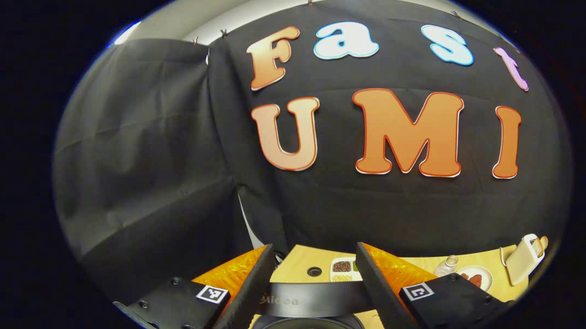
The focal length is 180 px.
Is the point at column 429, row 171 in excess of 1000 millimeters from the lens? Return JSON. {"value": false}
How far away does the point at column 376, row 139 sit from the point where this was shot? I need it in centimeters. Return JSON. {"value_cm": 50.0}
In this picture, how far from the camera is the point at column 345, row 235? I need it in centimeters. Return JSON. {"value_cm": 67.1}
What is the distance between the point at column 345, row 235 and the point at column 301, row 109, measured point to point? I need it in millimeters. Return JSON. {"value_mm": 616}
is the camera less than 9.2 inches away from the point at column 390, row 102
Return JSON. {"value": false}
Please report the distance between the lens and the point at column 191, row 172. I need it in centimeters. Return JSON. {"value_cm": 70.4}
